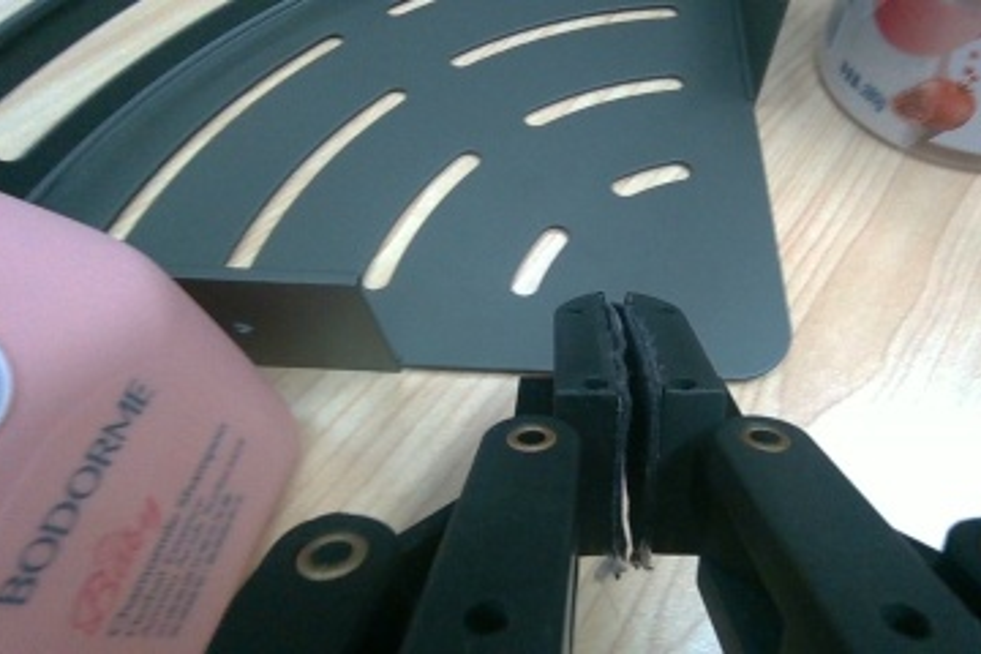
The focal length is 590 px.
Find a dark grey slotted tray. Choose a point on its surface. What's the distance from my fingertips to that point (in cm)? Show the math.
Where the fingertips would meet: at (609, 366), depth ~ 11.4 cm
Dark grey slotted tray: at (677, 243), depth ~ 17.0 cm
Forward = object depth - fingertip depth = 17.0 - 11.4 = 5.6 cm
Right of the fingertips ~ 2.4 cm
Down from the fingertips ~ -3.2 cm
Straight-line distance = sqrt(forward**2 + right**2 + down**2) = sqrt(5.6**2 + 2.4**2 + (-3.2)**2) = 6.9 cm
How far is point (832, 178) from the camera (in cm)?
18.5
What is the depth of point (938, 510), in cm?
13.5
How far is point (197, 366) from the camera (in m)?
0.101
